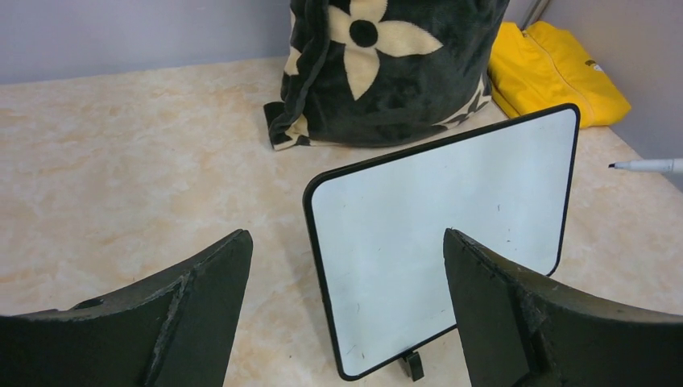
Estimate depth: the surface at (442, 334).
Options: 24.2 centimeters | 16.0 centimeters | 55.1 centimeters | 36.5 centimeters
36.5 centimeters
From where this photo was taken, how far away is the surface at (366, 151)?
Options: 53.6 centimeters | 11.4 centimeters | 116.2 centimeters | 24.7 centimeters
53.6 centimeters
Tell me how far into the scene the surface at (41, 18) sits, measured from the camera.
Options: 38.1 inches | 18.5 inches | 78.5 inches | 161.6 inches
18.5 inches
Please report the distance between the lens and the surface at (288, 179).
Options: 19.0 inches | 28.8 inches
19.0 inches
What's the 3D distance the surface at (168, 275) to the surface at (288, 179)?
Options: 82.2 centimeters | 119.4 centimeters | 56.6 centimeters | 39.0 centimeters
39.0 centimeters
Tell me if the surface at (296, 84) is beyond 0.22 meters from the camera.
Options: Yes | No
Yes
